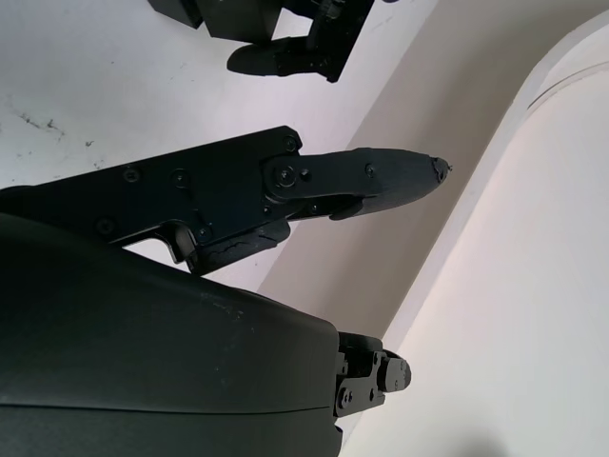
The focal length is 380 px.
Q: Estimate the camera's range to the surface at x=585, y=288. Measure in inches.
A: Roughly 35.1 in
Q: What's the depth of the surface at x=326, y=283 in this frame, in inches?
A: Roughly 36.6 in
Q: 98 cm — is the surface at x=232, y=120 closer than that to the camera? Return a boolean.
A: True
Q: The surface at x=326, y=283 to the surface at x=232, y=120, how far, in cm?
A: Roughly 59.6 cm
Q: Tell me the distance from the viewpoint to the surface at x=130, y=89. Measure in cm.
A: Roughly 27.1 cm
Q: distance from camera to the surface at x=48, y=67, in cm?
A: Roughly 21.4 cm
